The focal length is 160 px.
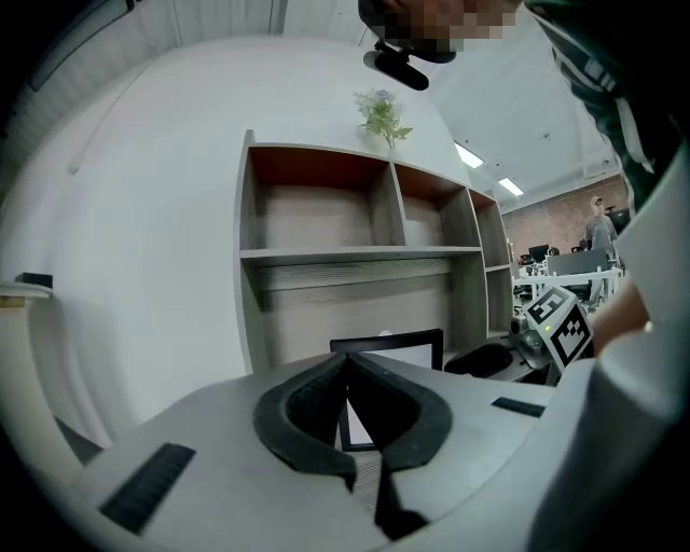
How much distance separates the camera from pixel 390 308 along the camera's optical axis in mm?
457

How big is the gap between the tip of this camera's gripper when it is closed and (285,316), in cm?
31.1

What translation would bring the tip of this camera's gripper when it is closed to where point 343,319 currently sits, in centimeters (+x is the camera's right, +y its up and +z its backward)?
(-1.4, -6.6, -30.8)

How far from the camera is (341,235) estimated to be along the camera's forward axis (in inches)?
17.11

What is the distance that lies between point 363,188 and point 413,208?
213mm

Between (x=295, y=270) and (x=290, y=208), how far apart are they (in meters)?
0.165

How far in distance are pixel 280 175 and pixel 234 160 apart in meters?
0.143

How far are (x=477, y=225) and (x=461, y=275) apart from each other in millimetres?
187

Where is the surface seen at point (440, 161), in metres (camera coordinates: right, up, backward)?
(0.402, 0.481, -0.553)

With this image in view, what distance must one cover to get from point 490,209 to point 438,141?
0.401 meters

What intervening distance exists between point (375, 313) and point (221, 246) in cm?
43.5

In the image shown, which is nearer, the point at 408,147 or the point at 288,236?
the point at 288,236

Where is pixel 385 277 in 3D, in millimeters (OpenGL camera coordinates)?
(112, -10, -451)

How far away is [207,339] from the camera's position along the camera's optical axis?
330mm

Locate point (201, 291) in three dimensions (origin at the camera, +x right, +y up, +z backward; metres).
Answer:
(-0.352, -0.043, -0.319)

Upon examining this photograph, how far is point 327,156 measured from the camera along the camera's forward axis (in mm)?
354

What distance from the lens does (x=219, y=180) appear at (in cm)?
32.7

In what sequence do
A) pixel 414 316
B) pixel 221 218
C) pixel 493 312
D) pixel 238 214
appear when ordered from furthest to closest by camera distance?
1. pixel 493 312
2. pixel 414 316
3. pixel 221 218
4. pixel 238 214

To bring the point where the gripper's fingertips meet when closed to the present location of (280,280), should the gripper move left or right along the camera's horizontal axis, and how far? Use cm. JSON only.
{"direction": "left", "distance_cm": 16.2}

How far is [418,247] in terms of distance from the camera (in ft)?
1.231

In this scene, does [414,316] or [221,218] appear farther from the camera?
[414,316]

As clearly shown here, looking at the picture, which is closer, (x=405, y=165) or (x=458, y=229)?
(x=405, y=165)

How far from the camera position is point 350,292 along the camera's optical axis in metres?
0.423

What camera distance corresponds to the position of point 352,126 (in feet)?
1.438

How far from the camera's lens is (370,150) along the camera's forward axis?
45.1cm

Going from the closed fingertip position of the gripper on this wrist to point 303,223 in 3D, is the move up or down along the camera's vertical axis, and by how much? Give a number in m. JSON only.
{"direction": "up", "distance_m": 0.184}

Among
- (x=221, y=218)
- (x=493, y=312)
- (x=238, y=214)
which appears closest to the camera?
(x=238, y=214)
